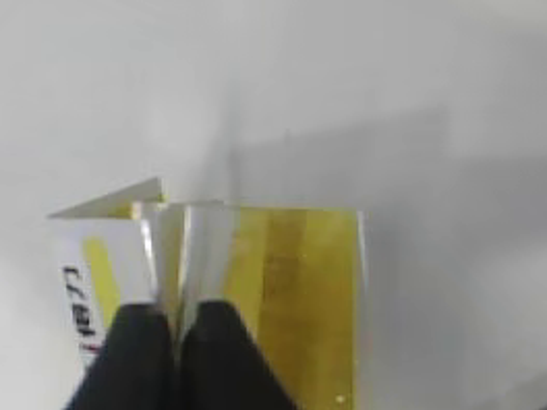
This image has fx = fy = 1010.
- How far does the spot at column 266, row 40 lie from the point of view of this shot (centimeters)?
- Roughly 16.3 cm.
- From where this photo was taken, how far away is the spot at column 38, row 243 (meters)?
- Roughly 0.167 m.
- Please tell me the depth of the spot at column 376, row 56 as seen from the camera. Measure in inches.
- Roughly 6.4 in.
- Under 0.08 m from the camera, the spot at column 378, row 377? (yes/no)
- No.
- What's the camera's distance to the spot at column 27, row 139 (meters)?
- Roughly 0.166 m.
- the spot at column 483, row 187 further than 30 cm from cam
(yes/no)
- No.
